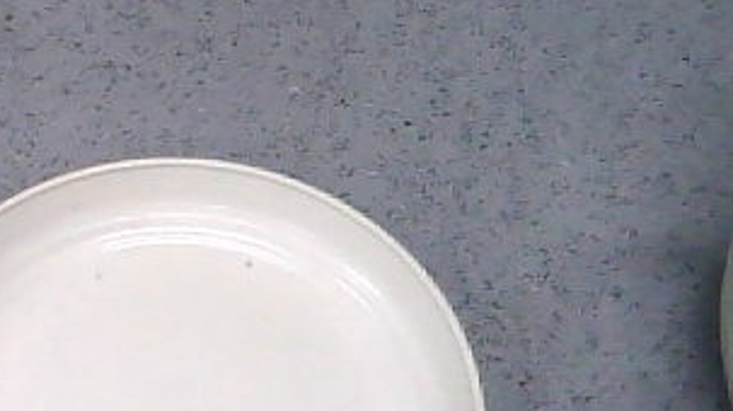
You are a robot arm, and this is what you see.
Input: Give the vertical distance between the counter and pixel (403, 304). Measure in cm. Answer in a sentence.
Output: Pixel (403, 304) is 2.2 cm above the counter.
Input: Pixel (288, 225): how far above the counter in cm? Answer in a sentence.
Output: Measured up from the counter, pixel (288, 225) is at 2.1 cm.
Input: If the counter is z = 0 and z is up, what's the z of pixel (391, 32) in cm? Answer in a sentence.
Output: Relative to the counter, the height of pixel (391, 32) is 0.0 cm.
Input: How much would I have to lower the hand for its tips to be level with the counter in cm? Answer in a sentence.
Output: The tool tip's height over the counter is 24.7 cm.
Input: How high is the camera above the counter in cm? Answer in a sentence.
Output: The camera is 36.5 cm above the counter.
